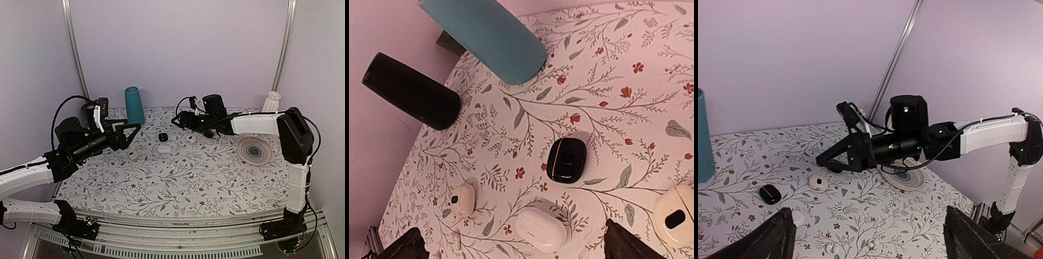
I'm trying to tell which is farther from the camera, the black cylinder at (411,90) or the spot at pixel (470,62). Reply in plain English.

The spot at pixel (470,62) is further away.

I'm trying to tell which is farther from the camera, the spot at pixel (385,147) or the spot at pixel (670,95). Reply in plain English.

The spot at pixel (385,147) is further away.

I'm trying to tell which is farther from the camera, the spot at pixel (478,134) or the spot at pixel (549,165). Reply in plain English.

The spot at pixel (478,134) is further away.

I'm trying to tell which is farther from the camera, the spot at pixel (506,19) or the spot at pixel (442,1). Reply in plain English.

The spot at pixel (506,19) is further away.

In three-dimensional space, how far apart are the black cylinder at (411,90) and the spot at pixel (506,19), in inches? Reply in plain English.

It comes to 9.2 inches.

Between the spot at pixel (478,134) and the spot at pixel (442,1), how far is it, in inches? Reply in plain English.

Roughly 9.3 inches.

